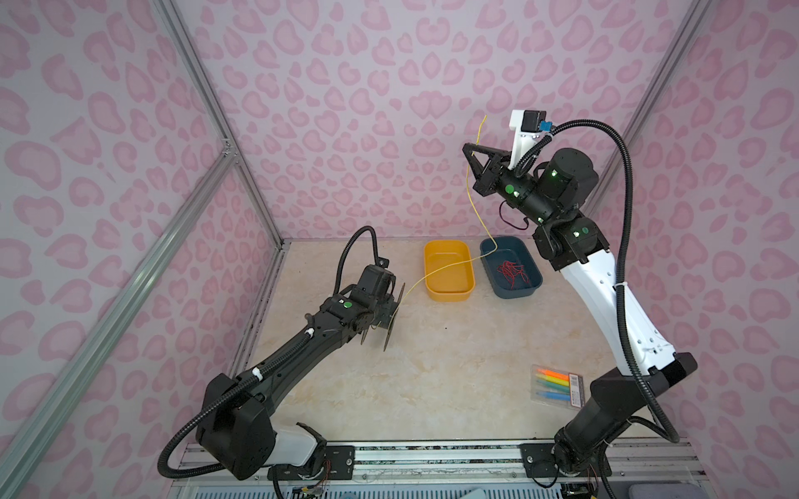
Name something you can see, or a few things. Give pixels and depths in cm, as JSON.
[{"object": "yellow plastic tray", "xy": [448, 269], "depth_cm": 78.2}, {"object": "red thin cable", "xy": [509, 270], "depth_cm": 107.7}]
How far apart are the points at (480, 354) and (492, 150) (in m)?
0.61
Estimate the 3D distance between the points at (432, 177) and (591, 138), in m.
0.50
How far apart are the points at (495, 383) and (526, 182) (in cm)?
59.2
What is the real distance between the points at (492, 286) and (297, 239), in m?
0.78
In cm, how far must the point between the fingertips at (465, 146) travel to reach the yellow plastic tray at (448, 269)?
30.5
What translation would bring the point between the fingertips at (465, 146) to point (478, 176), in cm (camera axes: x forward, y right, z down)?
-1.8, 2.0, 6.1
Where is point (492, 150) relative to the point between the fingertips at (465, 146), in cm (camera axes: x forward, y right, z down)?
-4.9, 3.7, 2.6
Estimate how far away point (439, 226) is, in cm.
122.8
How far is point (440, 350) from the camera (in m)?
0.94
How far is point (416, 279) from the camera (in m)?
1.11
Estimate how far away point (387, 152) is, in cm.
99.6
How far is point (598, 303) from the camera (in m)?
0.46
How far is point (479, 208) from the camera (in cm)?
117.0
